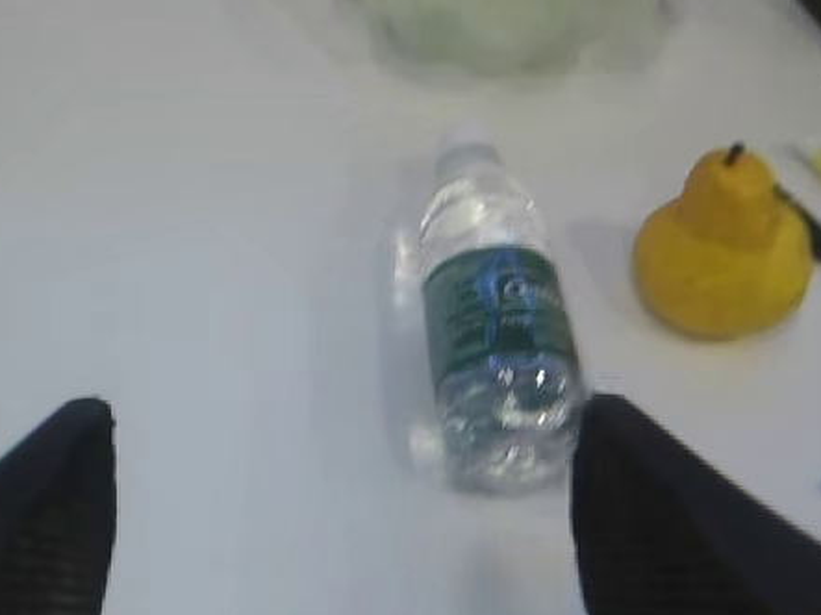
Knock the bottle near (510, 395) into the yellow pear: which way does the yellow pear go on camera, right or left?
right
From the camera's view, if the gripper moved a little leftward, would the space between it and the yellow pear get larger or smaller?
larger
